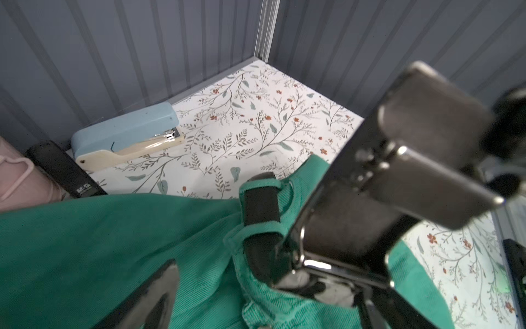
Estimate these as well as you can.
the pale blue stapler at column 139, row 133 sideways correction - Left by 0.192 metres
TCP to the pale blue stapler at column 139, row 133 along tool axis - 0.215 metres
